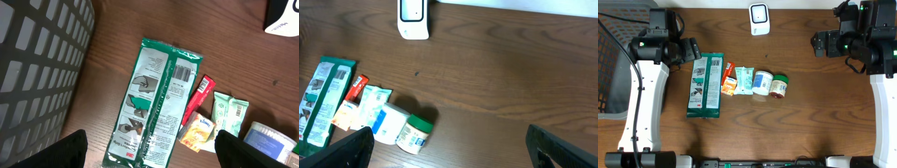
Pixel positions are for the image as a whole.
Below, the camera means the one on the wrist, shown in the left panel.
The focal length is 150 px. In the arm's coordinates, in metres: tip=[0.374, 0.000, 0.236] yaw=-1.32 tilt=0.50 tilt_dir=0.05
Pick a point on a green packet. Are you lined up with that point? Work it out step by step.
Green packet: at (159, 107)
Going straight down, the gripper lands at: (138, 103)
Gap right in the picture ~ 0.043 m
Gap up in the picture ~ -0.008 m
Picture right, in the arm's axes = (cos(yaw), sin(yaw)) = (cos(-1.32), sin(-1.32)) = (0.248, -0.969)
Picture up, in the arm's axes = (-sin(yaw), cos(yaw)) = (0.969, 0.248)
Move = gap right * picture right + gap up * picture up = 0.043 * (0.248, -0.969) + (-0.008) * (0.969, 0.248) = (0.003, -0.044) m
Target = tip + move = (0.374, 0.000) + (0.003, -0.044) = (0.377, -0.044) m
Length of the move = sqrt(0.003**2 + (-0.044)**2) = 0.044 m
Lined up (within 0.02 m)? 0.044 >= 0.02, so no
